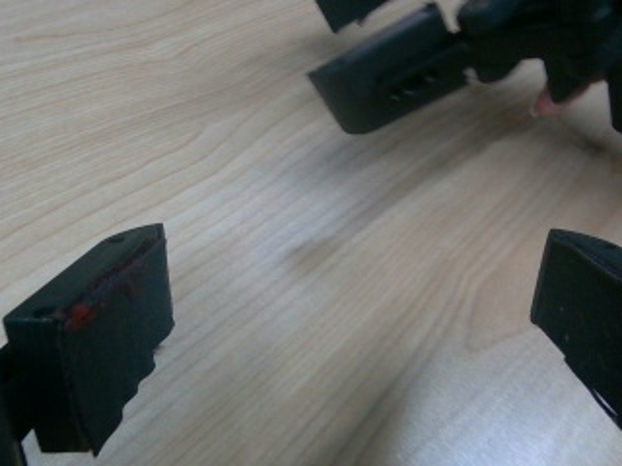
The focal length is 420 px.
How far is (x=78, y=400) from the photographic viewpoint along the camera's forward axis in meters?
0.056

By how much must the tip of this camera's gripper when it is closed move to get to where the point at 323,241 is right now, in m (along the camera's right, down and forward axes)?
(-0.006, -0.004, 0.039)

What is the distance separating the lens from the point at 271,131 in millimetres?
181

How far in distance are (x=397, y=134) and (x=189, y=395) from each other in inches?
5.41

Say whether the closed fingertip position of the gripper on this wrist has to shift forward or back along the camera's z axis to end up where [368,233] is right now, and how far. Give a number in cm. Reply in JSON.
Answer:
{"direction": "forward", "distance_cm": 4.4}

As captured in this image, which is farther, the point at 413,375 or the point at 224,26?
the point at 224,26

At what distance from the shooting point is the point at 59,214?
14.3cm

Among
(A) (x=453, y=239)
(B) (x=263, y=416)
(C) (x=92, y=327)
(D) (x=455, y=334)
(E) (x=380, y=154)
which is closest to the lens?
(C) (x=92, y=327)

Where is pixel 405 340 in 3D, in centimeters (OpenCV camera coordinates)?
(3.0, 3.5, 13.5)

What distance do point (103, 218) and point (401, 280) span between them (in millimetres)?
105

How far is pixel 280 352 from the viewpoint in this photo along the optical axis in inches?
5.02

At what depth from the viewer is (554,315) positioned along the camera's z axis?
0.091m

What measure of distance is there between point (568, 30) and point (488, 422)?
0.348 ft

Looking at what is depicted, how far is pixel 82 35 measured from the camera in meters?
0.199

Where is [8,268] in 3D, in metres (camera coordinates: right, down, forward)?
(-0.093, 0.011, 0.130)

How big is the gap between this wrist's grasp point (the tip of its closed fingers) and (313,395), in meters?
0.041

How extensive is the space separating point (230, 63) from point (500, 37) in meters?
0.138

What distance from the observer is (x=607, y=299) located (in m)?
0.076

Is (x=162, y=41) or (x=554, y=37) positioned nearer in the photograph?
(x=554, y=37)

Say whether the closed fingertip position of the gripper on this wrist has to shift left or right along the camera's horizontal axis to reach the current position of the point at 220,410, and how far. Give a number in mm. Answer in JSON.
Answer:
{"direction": "left", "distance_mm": 35}

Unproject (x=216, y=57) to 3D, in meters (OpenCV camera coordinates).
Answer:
(-0.046, -0.085, 0.205)

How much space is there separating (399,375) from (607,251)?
6.9 centimetres

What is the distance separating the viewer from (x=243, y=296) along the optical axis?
0.447 feet

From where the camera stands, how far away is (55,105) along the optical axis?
0.172m

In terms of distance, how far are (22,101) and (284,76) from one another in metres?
0.112

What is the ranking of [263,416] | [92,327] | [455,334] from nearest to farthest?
[92,327] < [263,416] < [455,334]

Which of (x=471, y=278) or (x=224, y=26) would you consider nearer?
(x=471, y=278)
